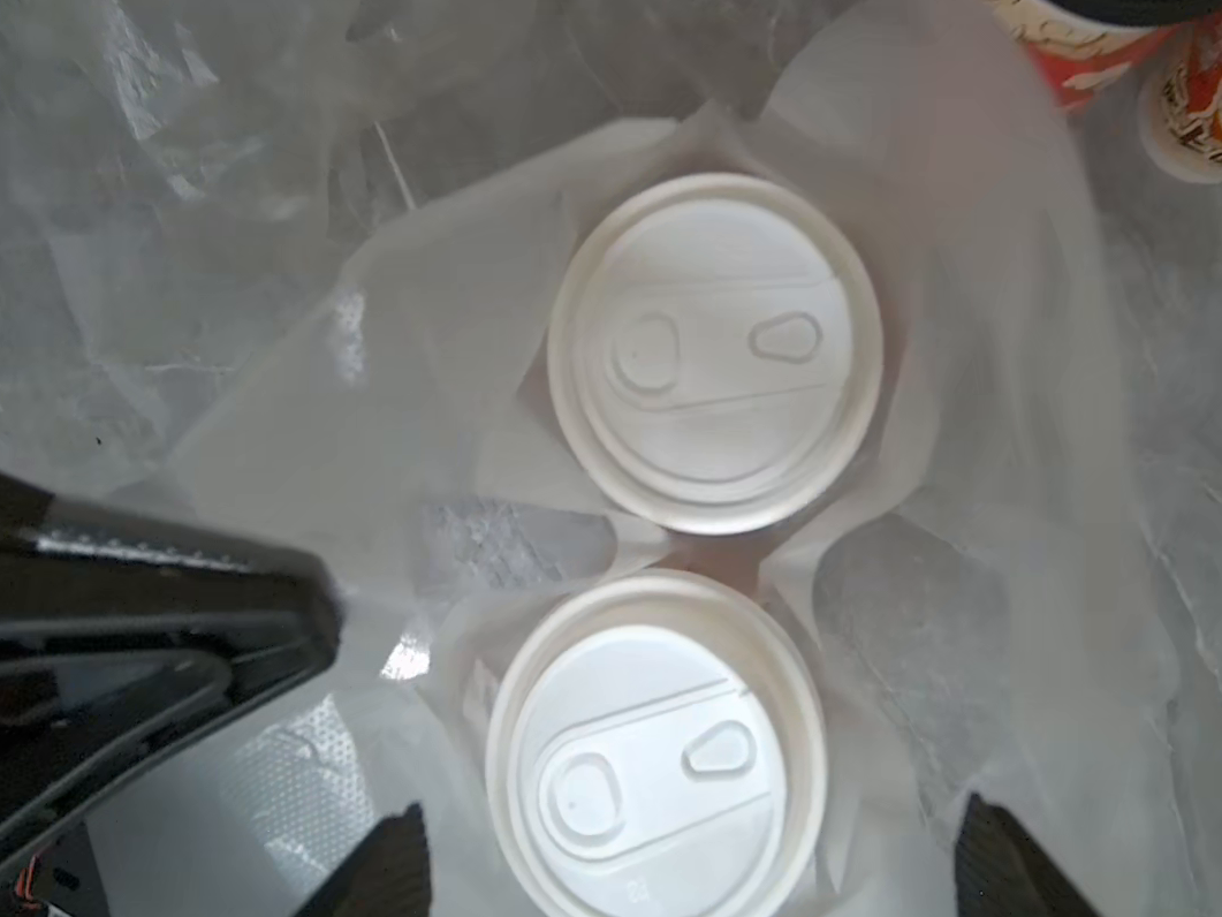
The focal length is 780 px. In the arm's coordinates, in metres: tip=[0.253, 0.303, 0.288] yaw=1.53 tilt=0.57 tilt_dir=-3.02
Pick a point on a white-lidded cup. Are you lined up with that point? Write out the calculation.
White-lidded cup: pixel (659, 715)
Spot straight below the gripper: (715, 684)
Gap right in the image ~ -0.014 m
Gap up in the image ~ -0.008 m
Image right, in the arm's axes = (cos(yaw), sin(yaw)) = (cos(1.53), sin(1.53)) = (0.041, 0.999)
Image up, in the arm's axes = (-sin(yaw), cos(yaw)) = (-0.999, 0.041)
Move = gap right * image right + gap up * image up = -0.014 * (0.041, 0.999) + (-0.008) * (-0.999, 0.041) = (0.007, -0.014) m
New position = tip + move = (0.253, 0.303) + (0.007, -0.014) = (0.260, 0.289) m
Distance to move = sqrt(0.007**2 + (-0.014)**2) = 0.016 m
Lined up (within 0.02 m)? 0.016 < 0.02, so yes
